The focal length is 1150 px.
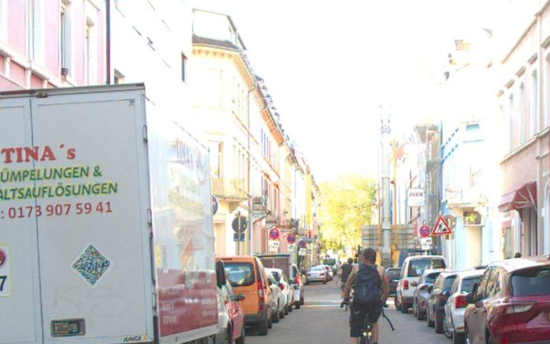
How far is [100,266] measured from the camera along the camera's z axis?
35.8 ft

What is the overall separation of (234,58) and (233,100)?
2061 mm

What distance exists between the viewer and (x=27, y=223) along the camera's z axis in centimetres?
1100

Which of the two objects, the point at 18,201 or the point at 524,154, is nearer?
the point at 18,201

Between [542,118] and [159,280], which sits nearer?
[159,280]

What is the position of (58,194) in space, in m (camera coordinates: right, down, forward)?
(-2.02, 0.21, 11.04)

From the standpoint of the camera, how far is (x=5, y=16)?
21246 mm

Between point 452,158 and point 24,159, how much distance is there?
54.8 meters

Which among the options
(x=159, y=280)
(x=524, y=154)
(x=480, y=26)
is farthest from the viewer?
(x=480, y=26)

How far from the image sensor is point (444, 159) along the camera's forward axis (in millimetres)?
69882

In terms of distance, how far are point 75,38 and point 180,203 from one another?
14691mm

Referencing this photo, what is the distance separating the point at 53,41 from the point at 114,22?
21.0ft

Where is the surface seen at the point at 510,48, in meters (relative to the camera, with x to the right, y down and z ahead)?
(8.37, -4.17, 40.84)

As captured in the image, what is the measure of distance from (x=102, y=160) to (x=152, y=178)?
0.49 meters

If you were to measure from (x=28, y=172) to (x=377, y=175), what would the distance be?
191 ft

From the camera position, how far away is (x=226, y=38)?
6141 cm

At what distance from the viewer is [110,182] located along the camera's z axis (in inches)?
433

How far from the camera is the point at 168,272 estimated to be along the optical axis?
11.4 m

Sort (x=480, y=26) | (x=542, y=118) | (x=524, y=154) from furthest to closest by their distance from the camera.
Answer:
(x=480, y=26) → (x=524, y=154) → (x=542, y=118)

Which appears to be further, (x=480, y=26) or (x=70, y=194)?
(x=480, y=26)

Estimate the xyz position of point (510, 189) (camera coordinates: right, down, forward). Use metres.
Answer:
(8.53, 0.59, 41.34)

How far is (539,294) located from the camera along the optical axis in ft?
47.5

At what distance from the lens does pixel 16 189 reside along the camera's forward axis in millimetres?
11039
